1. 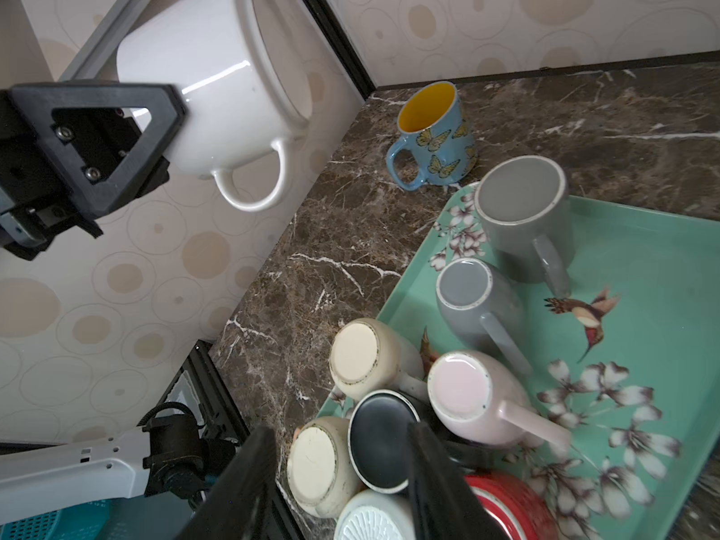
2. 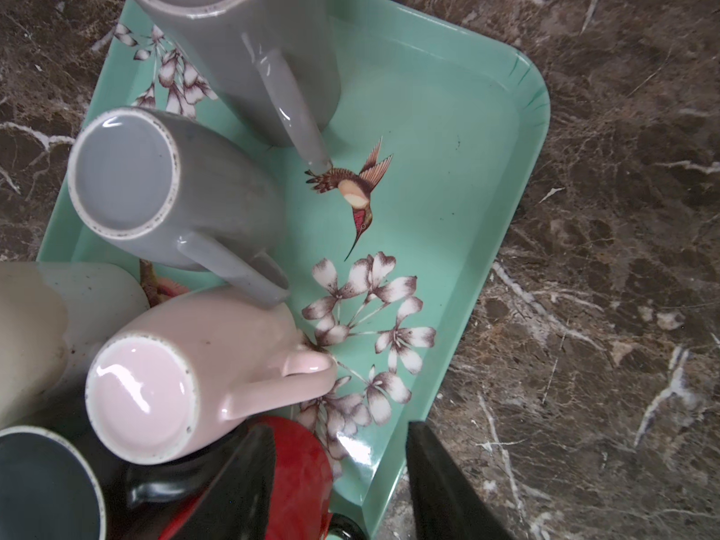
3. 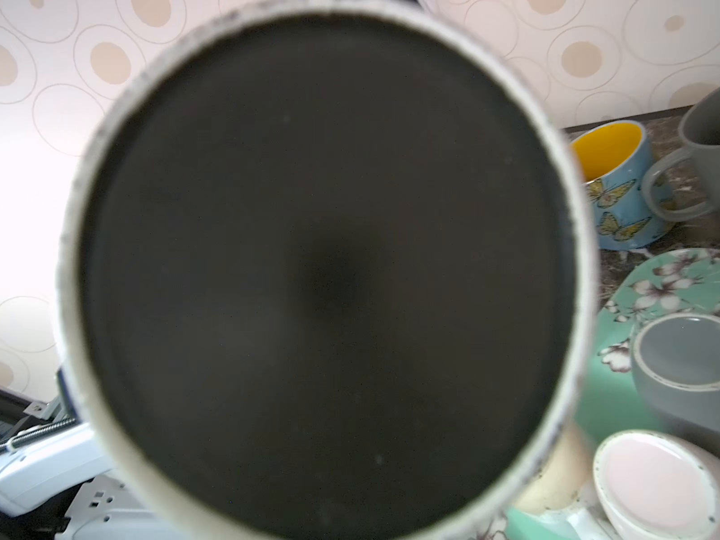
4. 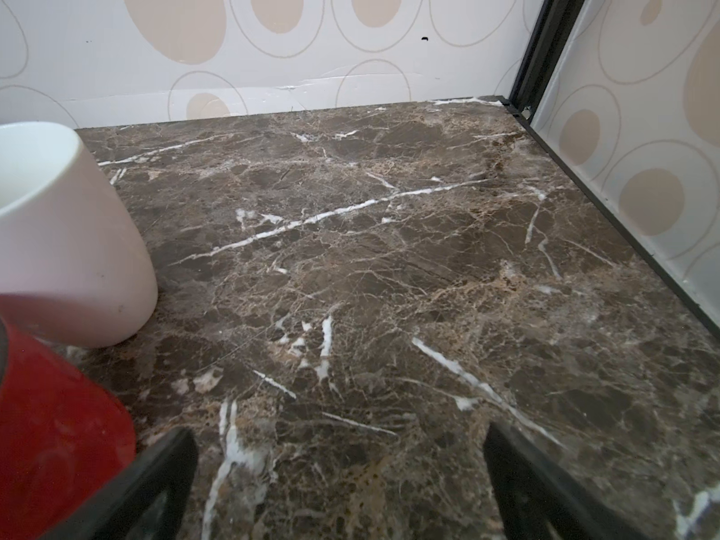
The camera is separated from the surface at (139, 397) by 6.4 in.
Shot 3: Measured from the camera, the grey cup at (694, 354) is 8.1 in away.
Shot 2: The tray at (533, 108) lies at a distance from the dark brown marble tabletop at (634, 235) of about 4.2 in.
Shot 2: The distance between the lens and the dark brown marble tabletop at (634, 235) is 8.6 in.
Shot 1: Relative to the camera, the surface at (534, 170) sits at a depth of 11.6 in.
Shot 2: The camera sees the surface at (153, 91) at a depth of 8.8 in.
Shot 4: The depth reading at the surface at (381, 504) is 5.5 in.
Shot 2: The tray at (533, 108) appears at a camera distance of 8.1 in.
